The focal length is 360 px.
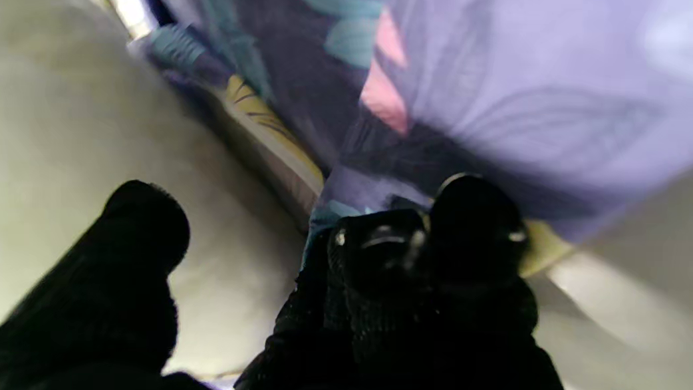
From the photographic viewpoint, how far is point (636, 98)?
60 millimetres

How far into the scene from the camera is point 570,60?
0.064 metres

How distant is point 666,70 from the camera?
59 mm

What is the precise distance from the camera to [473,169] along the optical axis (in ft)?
0.292

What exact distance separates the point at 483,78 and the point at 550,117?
0.049 ft

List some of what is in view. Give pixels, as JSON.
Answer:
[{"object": "pillow", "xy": [23, 120]}, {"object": "printed hem", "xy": [487, 100]}]

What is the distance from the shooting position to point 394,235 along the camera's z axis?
7.5 cm

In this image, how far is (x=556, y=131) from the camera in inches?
2.79

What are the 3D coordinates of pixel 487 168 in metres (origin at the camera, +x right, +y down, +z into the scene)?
(0.033, -0.006, 0.086)

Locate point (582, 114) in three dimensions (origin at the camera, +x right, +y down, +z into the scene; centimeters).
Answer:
(4.3, -1.5, 6.7)

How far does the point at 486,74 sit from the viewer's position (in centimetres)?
7.5

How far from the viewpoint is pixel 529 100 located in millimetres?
71
